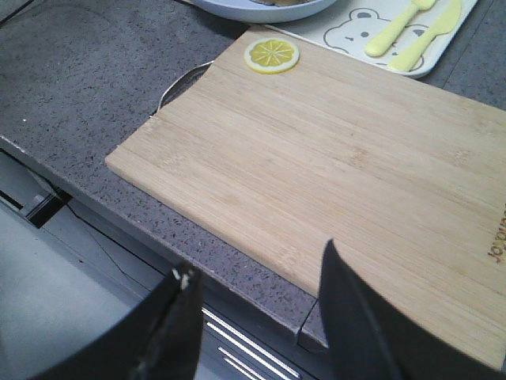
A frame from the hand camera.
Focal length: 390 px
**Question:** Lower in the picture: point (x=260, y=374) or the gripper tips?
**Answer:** Point (x=260, y=374) is lower in the picture.

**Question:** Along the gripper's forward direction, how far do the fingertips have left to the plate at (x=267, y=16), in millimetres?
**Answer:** Roughly 369 millimetres ahead of the tips.

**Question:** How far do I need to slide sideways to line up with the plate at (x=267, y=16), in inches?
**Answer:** Should be 0.5 inches right.

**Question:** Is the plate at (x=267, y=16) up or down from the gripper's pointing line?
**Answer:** Go up.

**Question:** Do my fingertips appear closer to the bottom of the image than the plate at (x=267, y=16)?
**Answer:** Yes.

